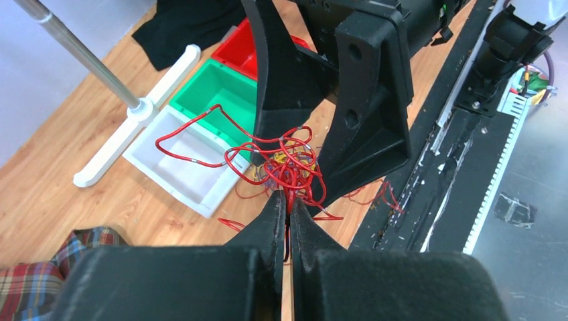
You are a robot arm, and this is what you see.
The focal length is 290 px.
Distance from camera to pixel (285, 128): does it exceed 300 millimeters?
no
distance from camera to pixel (26, 214)?
Roughly 565 millimeters from the viewpoint.
I'd like to know the distance between pixel (483, 159) and pixel (475, 59).
I get 206 millimeters.
Please tell me whether pixel (114, 122) or pixel (516, 138) is farther from the camera.
I think pixel (114, 122).
